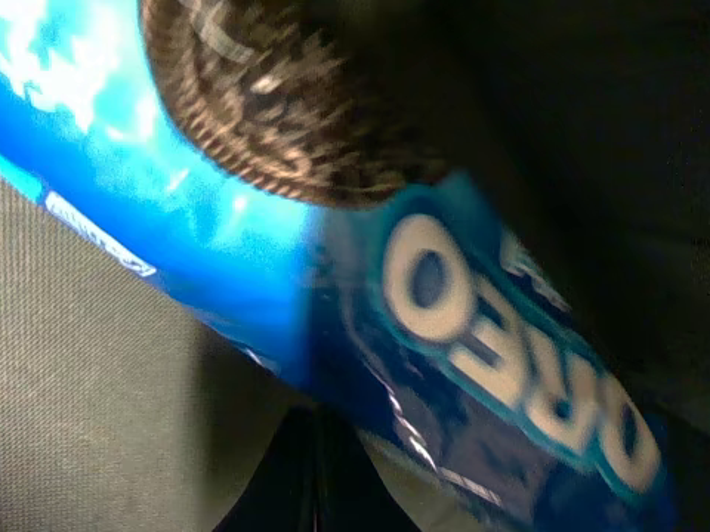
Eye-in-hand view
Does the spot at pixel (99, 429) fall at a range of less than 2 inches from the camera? no
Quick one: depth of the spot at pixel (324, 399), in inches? 3.1
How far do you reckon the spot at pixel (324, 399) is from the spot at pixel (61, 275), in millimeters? 53
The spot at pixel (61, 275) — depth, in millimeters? 84
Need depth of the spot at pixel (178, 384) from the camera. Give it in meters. 0.098
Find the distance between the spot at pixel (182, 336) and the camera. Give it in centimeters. 9.5
